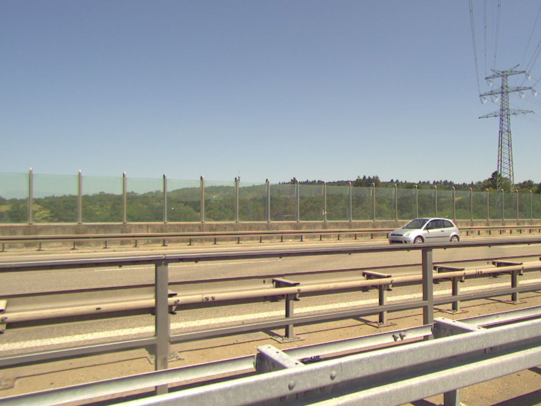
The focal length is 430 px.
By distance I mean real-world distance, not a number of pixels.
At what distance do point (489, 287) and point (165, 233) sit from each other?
55.4 ft

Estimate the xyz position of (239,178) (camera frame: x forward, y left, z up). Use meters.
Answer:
(25.27, 1.73, 1.39)

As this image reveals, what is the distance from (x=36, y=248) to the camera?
19604mm

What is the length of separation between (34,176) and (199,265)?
40.6 ft

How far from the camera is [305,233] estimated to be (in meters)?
27.1

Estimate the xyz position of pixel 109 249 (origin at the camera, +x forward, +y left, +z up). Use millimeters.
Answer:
(19759, 7006, -1958)

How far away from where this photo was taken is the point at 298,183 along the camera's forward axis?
26.9m

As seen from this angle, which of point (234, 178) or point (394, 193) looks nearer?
point (234, 178)

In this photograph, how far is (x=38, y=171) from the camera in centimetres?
2105

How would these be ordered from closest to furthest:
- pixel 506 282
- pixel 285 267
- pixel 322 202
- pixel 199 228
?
pixel 506 282, pixel 285 267, pixel 199 228, pixel 322 202

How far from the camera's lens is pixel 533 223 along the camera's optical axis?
3549cm

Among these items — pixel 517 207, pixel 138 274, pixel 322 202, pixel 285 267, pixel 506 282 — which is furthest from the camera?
pixel 517 207

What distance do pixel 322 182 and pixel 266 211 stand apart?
14.0ft

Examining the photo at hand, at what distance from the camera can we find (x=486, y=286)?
8.23 meters

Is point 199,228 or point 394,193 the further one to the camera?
point 394,193

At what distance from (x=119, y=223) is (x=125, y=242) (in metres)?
1.01

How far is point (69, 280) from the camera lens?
1020 cm

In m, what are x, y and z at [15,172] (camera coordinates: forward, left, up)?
(20.68, 11.45, 1.34)

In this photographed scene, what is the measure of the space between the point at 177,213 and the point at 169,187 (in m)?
1.42

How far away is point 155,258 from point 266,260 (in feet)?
12.4

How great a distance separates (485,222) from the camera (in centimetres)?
3281

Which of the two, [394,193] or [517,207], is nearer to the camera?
[394,193]

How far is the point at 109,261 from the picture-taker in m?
14.3
